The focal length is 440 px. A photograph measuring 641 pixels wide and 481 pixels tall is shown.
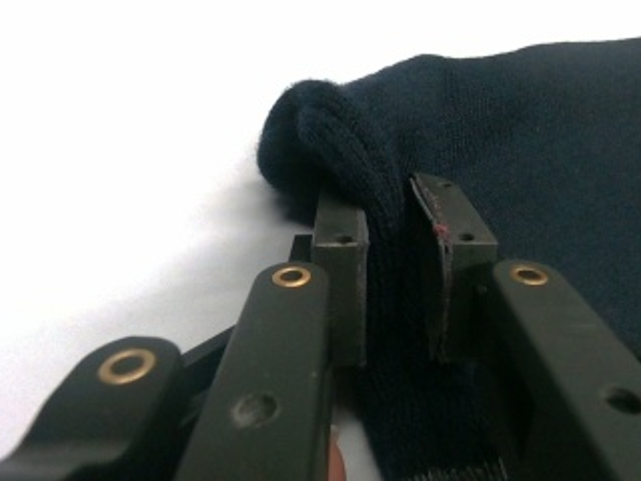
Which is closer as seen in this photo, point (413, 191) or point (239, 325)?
point (239, 325)

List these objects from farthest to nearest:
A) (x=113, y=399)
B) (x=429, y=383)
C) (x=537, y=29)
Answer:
(x=537, y=29), (x=429, y=383), (x=113, y=399)

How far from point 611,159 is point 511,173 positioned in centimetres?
4.1

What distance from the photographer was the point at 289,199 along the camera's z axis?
13.3cm

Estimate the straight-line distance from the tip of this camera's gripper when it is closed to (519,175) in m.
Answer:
0.048

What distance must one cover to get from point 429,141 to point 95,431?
3.81 inches

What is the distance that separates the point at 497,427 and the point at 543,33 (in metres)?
0.189

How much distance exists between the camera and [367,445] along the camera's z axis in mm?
95

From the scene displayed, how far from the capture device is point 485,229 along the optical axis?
3.25 inches

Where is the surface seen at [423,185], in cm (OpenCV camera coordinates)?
(2.5, -1.3, 10.1)

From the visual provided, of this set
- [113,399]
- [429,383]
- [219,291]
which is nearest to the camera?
[113,399]

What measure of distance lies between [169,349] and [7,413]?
0.064 metres

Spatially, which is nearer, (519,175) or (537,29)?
(519,175)

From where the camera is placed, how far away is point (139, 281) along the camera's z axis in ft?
0.388

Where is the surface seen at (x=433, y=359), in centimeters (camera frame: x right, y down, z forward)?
(2.4, 2.5, 9.0)

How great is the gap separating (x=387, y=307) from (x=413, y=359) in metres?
0.013

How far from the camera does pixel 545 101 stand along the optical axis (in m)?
0.133

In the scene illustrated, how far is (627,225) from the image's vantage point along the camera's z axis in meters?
0.121

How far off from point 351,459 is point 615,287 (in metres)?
0.081

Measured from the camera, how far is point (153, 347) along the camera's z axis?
0.065 m

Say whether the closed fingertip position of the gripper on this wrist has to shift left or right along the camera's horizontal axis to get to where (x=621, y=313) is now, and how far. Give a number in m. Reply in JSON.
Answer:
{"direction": "right", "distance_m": 0.062}

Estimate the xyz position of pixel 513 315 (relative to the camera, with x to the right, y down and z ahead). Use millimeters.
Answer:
(29, 11, 63)

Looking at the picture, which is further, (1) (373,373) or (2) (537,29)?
(2) (537,29)

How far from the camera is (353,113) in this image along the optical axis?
0.324 ft

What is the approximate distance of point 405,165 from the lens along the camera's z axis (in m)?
0.111

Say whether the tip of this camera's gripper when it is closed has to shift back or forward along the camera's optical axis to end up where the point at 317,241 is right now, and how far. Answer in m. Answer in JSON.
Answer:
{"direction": "back", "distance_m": 0.025}

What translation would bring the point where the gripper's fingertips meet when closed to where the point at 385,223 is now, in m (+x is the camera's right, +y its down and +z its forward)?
(-0.001, 0.001, -0.009)
